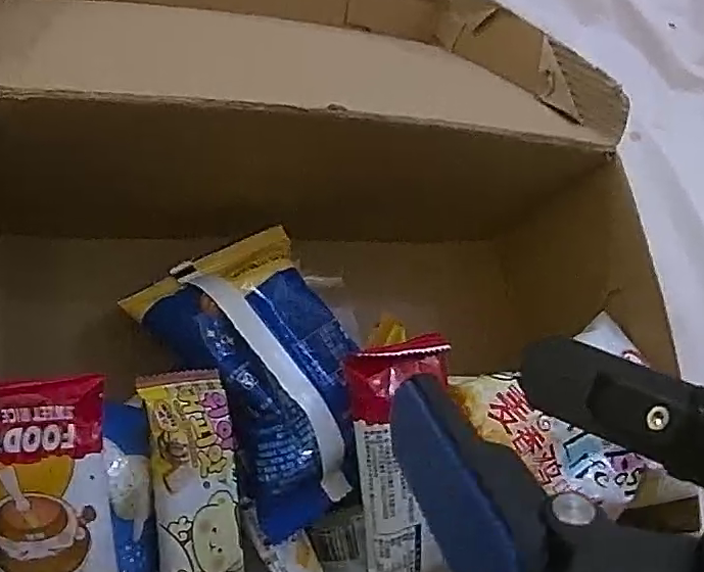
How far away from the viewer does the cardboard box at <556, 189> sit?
~31 centimetres
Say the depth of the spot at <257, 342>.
~22 centimetres
